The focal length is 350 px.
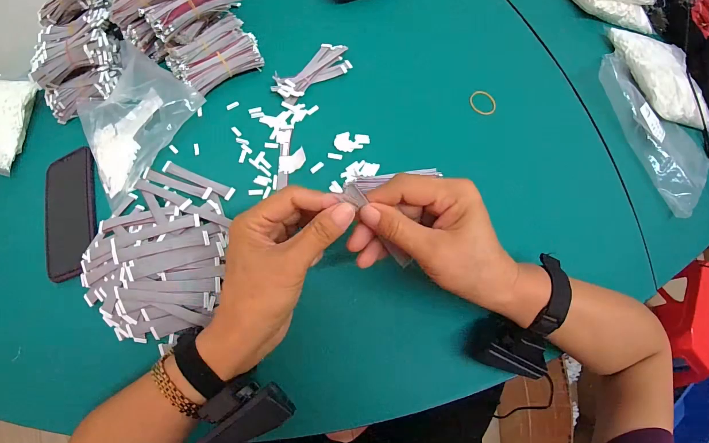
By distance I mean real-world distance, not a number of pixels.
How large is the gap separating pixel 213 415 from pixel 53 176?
0.36 metres

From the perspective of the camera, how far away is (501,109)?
1.241ft

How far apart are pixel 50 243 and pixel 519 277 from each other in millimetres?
463

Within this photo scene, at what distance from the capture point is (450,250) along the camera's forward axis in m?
0.23

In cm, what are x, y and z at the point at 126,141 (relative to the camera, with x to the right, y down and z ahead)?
(-25.6, -9.0, 33.2)

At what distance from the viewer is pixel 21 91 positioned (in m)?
0.31

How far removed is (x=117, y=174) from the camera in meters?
0.32

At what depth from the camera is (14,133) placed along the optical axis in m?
0.31

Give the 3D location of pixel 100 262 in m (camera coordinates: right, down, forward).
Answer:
(-0.241, 0.044, 0.275)

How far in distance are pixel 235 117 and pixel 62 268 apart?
0.855 feet

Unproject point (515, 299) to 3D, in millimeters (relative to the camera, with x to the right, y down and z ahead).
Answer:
(119, 57, 233)

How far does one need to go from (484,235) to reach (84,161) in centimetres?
42.9

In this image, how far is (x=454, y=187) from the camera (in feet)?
0.74

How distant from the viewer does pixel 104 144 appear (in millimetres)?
322

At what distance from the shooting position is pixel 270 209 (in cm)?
23.3

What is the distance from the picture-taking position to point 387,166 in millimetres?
343
